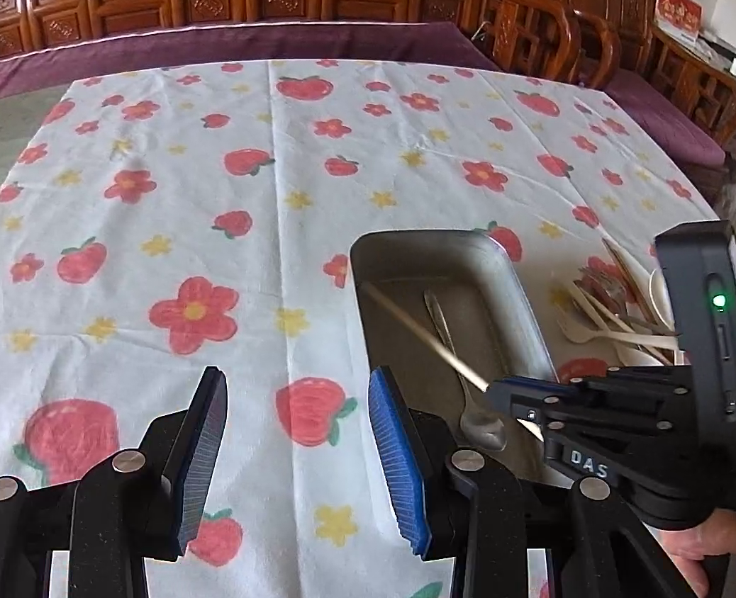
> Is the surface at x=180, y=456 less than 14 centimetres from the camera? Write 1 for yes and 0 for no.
1
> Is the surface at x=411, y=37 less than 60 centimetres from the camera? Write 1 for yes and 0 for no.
0
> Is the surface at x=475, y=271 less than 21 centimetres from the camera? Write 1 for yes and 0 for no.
0
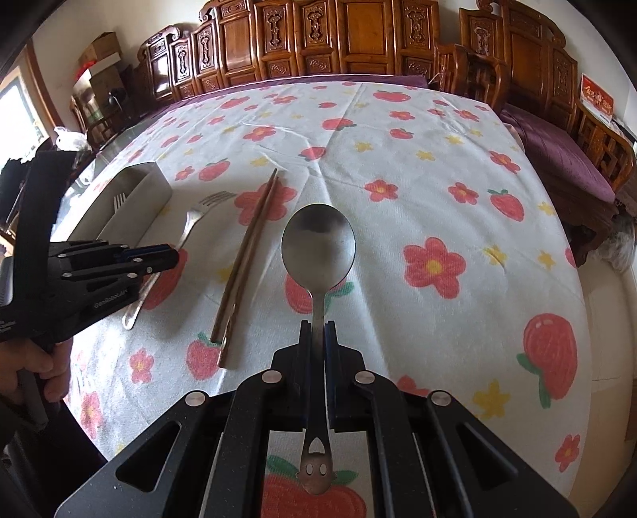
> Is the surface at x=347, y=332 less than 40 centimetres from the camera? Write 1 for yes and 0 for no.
1
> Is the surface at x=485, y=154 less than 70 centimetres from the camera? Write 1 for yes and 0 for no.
1
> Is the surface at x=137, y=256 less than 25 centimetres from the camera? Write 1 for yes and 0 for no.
1
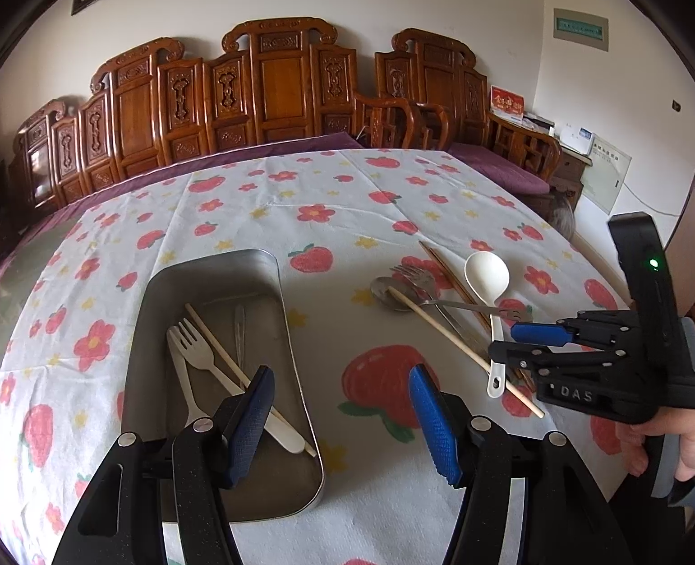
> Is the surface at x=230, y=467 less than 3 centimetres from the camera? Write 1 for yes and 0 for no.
0
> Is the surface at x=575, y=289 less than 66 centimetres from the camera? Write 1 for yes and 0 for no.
1
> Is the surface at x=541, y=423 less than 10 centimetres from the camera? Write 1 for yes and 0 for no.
0
